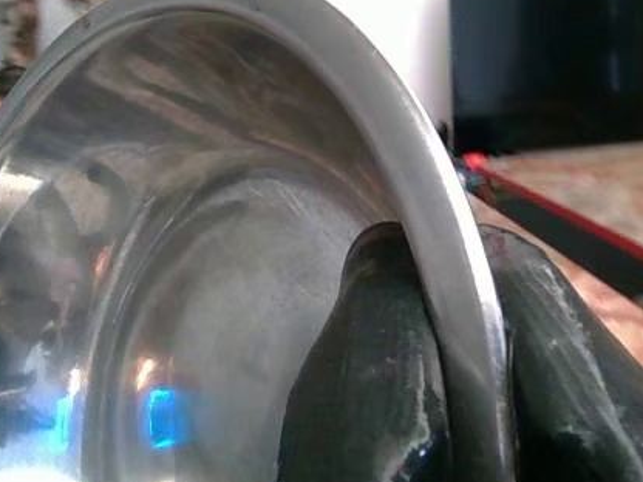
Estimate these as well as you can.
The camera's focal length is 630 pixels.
What depth does the camera see the spot at pixel (459,340) at?
A) 6 centimetres
B) 16 centimetres
C) 26 centimetres
D) 10 centimetres
Answer:
A
Can you tell how far the spot at pixel (283,187) is from the camera?
A) 13 centimetres
B) 7 centimetres
C) 3 centimetres
Answer:
A
depth check: the spot at pixel (79,456) vs the spot at pixel (436,295), which is farther
A) the spot at pixel (79,456)
B) the spot at pixel (436,295)
Answer:
A
How far apart, point to point, are the spot at pixel (459,340) and the spot at pixel (265,31)?
A) 18 centimetres
B) 5 centimetres
C) 10 centimetres
D) 3 centimetres
Answer:
B
What is the distance between the camera and the spot at pixel (484,289)?
A) 10 centimetres
B) 2 centimetres
C) 4 centimetres
D) 6 centimetres
Answer:
D
Now determine: the spot at pixel (265,31) or the spot at pixel (68,383), which is farther from the camera?
A) the spot at pixel (68,383)
B) the spot at pixel (265,31)
Answer:
A
